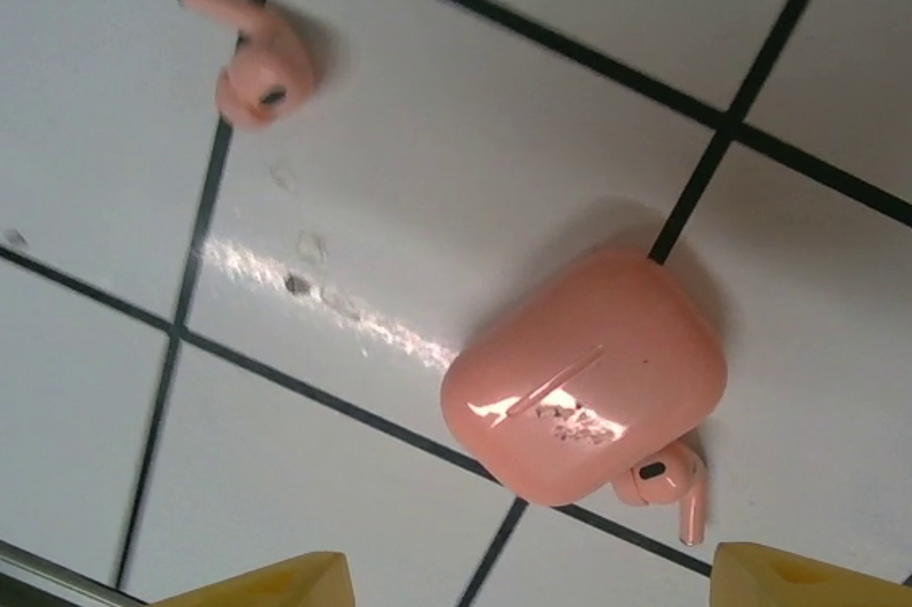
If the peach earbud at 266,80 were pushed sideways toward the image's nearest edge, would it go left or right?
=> left
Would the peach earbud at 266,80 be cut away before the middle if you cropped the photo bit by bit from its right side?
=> no
